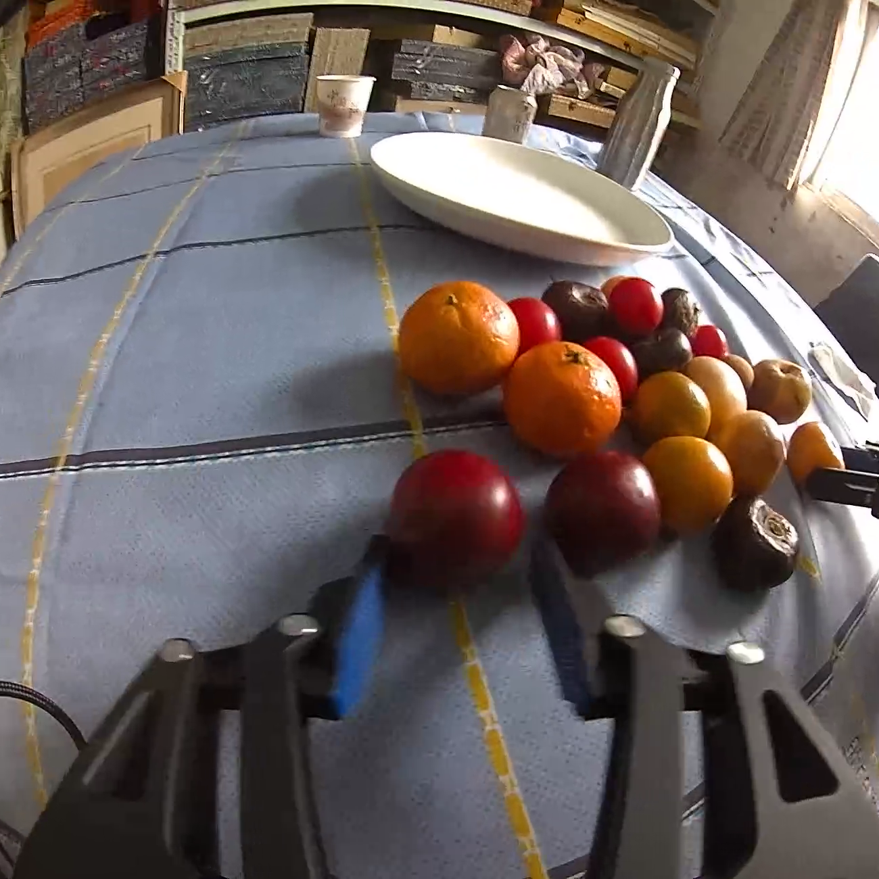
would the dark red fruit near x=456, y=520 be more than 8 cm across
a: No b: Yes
a: No
